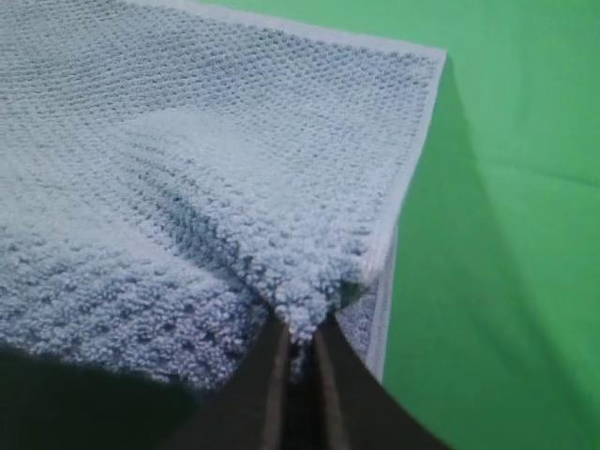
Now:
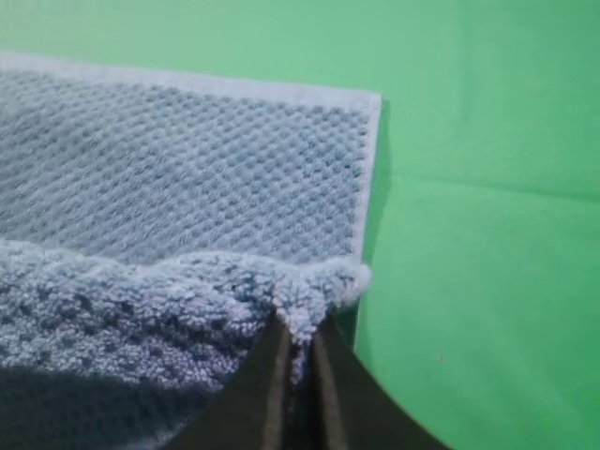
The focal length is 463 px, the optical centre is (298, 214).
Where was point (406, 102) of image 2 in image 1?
[472, 86]
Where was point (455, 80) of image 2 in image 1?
[517, 71]
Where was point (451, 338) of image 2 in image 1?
[491, 282]
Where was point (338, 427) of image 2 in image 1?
on the gripper
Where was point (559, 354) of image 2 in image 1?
[585, 305]
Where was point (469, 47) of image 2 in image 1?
[533, 45]
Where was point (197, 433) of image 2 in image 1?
on the gripper
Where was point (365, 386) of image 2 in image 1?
on the gripper
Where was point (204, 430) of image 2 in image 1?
on the gripper
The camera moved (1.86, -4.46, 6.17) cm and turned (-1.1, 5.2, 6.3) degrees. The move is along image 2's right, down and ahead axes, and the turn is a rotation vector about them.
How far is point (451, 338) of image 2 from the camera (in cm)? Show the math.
Same point in image 1: (491, 282)
Lens distortion: small
With the camera's turn undone = (491, 282) rotated by (1.1, -5.2, -6.3) degrees = (449, 252)
Parallax in y = 252 - 338 = -86 px
Pixels from centre = 252 - 214 = 38 px
Depth = (focal length · move down - pixels from centre · move ahead) / parallax = (463 · (-4.46) - 38 · 6.17) / (-86) = (-2064.98 - 234.46) / (-86) = -2299.44 / (-86) = 26.7 cm
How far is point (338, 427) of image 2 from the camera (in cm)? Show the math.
Same point in image 1: it moves with the camera, so can't triangulate
Depth ≈ 7.1 cm
